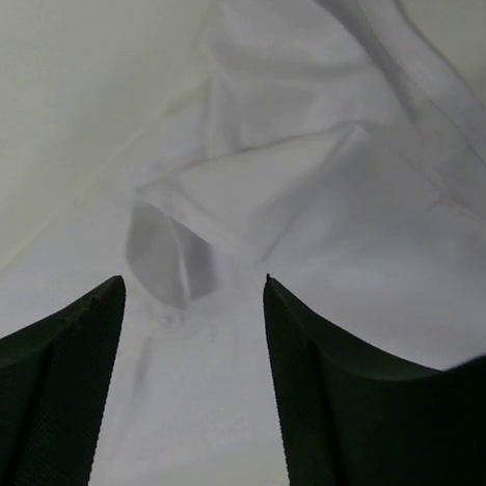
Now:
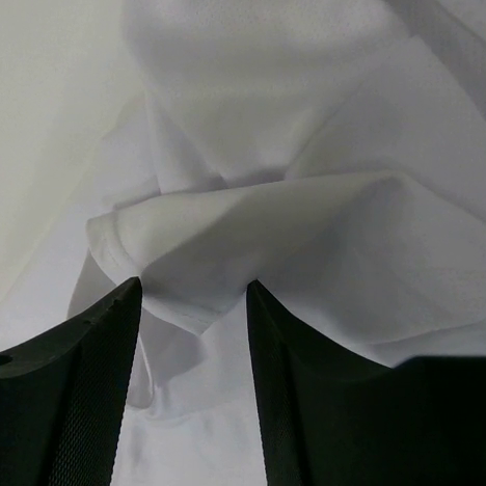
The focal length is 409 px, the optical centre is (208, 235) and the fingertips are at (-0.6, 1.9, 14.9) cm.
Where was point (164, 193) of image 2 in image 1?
[212, 158]
